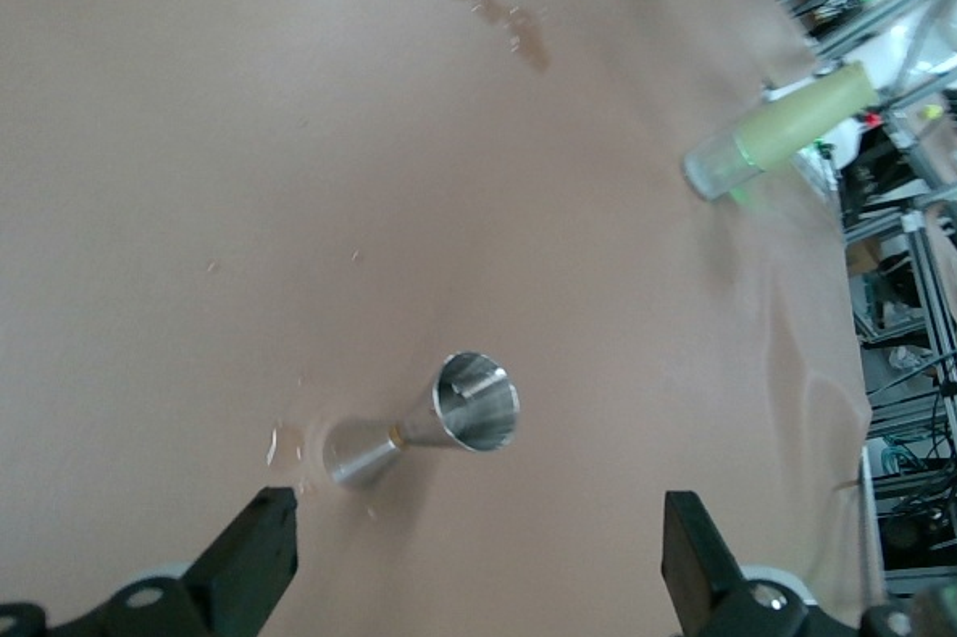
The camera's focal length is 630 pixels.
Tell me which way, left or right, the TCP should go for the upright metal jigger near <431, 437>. left
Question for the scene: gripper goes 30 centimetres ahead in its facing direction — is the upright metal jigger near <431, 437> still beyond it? no
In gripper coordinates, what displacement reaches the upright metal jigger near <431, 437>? 3.2 centimetres left, 3.1 centimetres down and 12.8 centimetres forward
